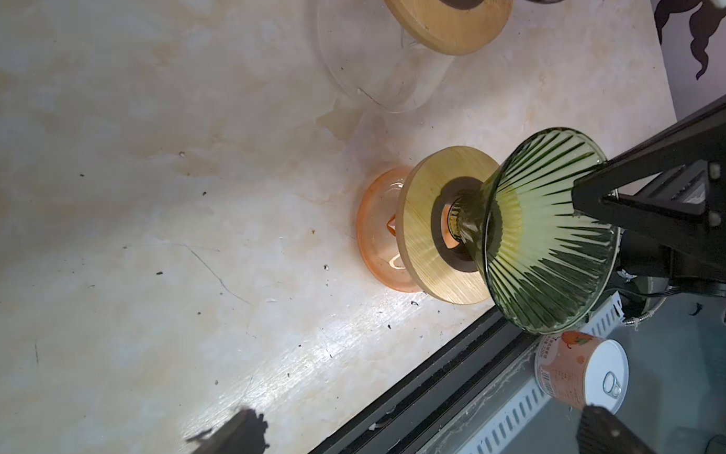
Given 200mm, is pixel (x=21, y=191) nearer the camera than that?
Nope
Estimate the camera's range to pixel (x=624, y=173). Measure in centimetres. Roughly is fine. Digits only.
16
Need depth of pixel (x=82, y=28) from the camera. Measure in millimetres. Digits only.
250
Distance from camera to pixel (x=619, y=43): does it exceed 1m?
Nope
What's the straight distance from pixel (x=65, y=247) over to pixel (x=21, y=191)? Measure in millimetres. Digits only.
36
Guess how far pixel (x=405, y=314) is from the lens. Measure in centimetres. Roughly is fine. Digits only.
32
